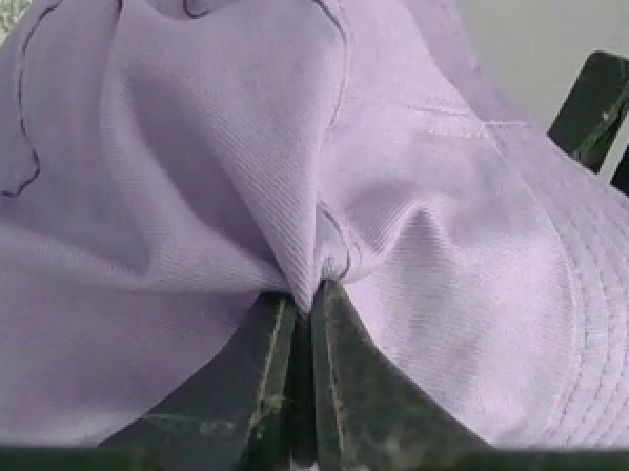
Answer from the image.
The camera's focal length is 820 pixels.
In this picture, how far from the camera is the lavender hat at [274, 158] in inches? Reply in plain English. The image puts the lavender hat at [274, 158] at a depth of 5.5 in.
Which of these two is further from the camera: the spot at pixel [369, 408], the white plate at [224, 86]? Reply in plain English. I can't see the white plate here.
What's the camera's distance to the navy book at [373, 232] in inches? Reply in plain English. I'd need a view that shows the navy book, and this one doesn't.
